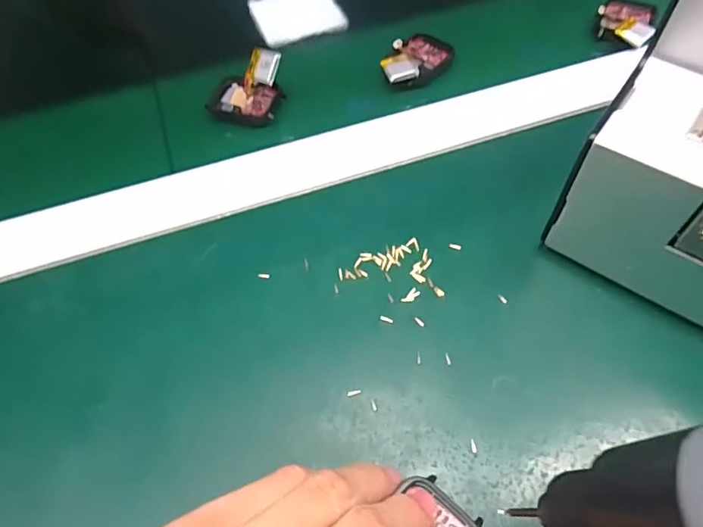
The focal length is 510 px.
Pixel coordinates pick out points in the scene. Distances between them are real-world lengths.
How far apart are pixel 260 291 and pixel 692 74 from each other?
213 millimetres

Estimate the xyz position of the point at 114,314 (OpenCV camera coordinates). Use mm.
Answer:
(-116, 25, 251)

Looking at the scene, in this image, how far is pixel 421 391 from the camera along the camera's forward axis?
227 mm

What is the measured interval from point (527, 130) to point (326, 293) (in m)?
0.16

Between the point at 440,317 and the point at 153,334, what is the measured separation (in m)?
0.14

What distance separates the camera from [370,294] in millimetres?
253

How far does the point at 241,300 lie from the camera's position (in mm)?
255

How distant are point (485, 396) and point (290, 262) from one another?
0.12 m

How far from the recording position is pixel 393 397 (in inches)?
8.89

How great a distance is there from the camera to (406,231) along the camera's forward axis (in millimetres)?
274

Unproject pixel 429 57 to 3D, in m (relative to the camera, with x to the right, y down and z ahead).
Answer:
(0.053, -0.140, 0.348)

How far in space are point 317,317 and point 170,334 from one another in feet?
0.23

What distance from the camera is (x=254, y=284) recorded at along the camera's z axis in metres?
0.26

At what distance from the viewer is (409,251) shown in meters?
0.27

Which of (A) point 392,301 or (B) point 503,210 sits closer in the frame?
(A) point 392,301

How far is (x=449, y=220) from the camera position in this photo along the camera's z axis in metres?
0.28

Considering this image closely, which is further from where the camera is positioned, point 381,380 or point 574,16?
point 574,16

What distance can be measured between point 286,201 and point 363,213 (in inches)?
1.77

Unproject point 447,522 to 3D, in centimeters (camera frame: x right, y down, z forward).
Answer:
(3.6, 9.7, 19.1)

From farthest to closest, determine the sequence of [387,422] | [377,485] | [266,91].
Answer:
[266,91] > [387,422] > [377,485]

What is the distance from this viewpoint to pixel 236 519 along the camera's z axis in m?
0.15

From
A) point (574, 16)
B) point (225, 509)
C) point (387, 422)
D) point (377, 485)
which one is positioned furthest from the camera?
point (574, 16)

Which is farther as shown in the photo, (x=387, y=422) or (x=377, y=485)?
(x=387, y=422)
